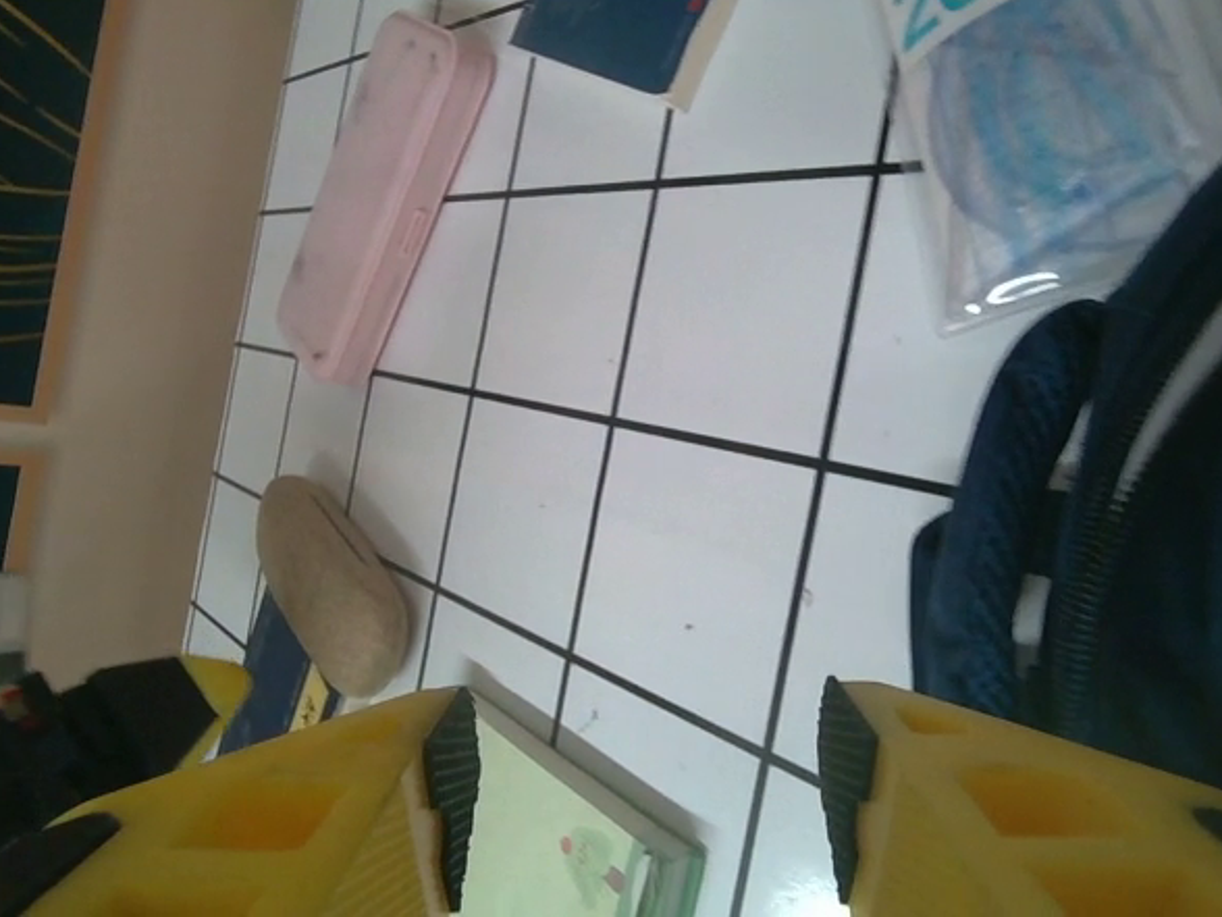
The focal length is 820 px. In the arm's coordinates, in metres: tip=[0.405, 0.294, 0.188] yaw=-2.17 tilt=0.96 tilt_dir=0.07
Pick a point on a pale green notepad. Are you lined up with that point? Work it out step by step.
Pale green notepad: pixel (562, 849)
Going straight down, the gripper lands at: (990, 675)
Gap right in the picture ≈ -0.191 m
Gap up in the picture ≈ -0.073 m
Picture right, in the arm's axes = (cos(yaw), sin(yaw)) = (cos(-2.17), sin(-2.17)) = (-0.564, -0.826)
Picture up, in the arm's axes = (-sin(yaw), cos(yaw)) = (0.826, -0.564)
Move = gap right × picture right + gap up × picture up = -0.191 × (-0.564, -0.826) + (-0.073) × (0.826, -0.564) = (0.047, 0.199) m
Goal = tip + move = (0.405, 0.294) + (0.047, 0.199) = (0.452, 0.493) m
Length of the move = √(0.047² + 0.199²) = 0.204 m
Lined up (within 0.02 m)? 0.204 ≥ 0.02, so no
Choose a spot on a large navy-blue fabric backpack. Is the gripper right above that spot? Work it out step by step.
Large navy-blue fabric backpack: pixel (1162, 668)
Going straight down, the gripper lands at: (990, 675)
Gap right in the picture ≈ 0.020 m
Gap up in the picture ≈ -0.001 m
Picture right, in the arm's axes = (cos(yaw), sin(yaw)) = (cos(-2.17), sin(-2.17)) = (-0.564, -0.826)
Picture up, in the arm's axes = (-sin(yaw), cos(yaw)) = (0.826, -0.564)
Move = gap right × picture right + gap up × picture up = 0.020 × (-0.564, -0.826) + (-0.001) × (0.826, -0.564) = (-0.012, -0.016) m
Goal = tip + move = (0.405, 0.294) + (-0.012, -0.016) = (0.393, 0.278) m
Length of the move = √((-0.012)² + (-0.016)²) = 0.02000 m
Lined up (within 0.02 m)? 0.02000 ≥ 0.02, so no
